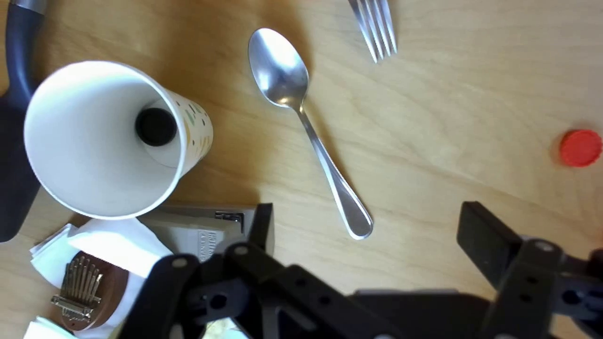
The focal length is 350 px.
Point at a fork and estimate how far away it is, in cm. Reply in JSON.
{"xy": [374, 25], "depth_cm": 27.7}
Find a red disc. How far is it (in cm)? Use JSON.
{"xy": [581, 148], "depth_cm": 29.1}
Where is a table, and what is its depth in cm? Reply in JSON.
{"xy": [438, 132], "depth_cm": 29.5}
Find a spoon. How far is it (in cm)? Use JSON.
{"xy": [332, 170], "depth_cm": 29.8}
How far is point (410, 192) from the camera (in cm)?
30.4
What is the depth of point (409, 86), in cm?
29.1
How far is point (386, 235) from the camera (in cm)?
31.0
